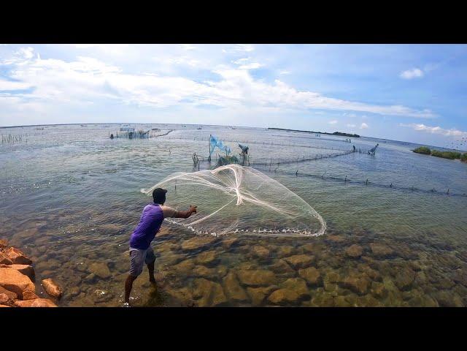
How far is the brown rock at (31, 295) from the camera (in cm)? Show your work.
Edge pixels: (22, 297), (38, 296)
Actual size ≈ 33.2 cm
Apparent size = √((38 − 22)² + (297 − 296)²) = 16 px
Focal length ≈ 250 px
Distance = focal length × actual size / apparent size = 250 × 33.2 / 16 = 518.8 cm
